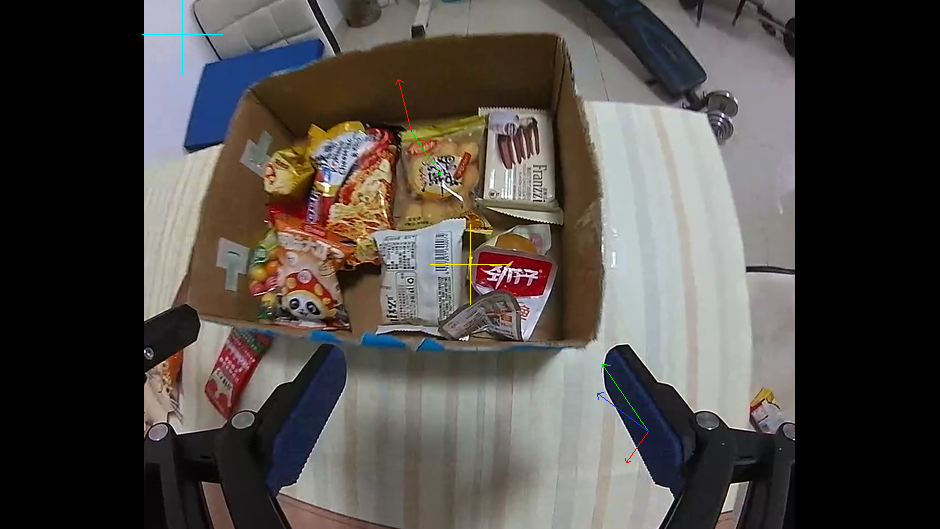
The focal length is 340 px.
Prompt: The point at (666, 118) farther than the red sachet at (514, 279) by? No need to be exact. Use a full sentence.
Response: The point at (666, 118) sits deeper in the scene than the red sachet at (514, 279), by 5 cm.

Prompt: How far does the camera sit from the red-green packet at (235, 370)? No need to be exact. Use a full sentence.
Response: The range from the camera to the red-green packet at (235, 370) is 29 cm.

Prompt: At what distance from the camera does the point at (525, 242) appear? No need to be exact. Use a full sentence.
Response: The point at (525, 242) has a depth from the camera of 27 cm.

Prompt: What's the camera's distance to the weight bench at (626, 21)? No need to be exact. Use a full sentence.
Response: Relative to the camera, the weight bench at (626, 21) sits at a depth of 107 cm.

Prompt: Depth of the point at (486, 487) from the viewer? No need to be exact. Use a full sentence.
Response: The range from the camera to the point at (486, 487) is 24 cm.

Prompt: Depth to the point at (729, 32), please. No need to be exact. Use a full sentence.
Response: Along the camera's viewing axis, the point at (729, 32) is 121 cm out.

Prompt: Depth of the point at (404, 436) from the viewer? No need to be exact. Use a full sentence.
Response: The point at (404, 436) lies at roughly 26 cm from the camera.

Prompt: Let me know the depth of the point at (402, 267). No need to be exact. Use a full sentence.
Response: From where the picture was taken, the point at (402, 267) is about 27 cm away.

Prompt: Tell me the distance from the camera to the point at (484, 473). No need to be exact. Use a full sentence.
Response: The distance between the lens and the point at (484, 473) is 25 cm.

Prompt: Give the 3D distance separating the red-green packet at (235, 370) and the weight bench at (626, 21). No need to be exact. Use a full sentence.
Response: The weight bench at (626, 21) lies at a distance from the red-green packet at (235, 370) of about 164 cm.

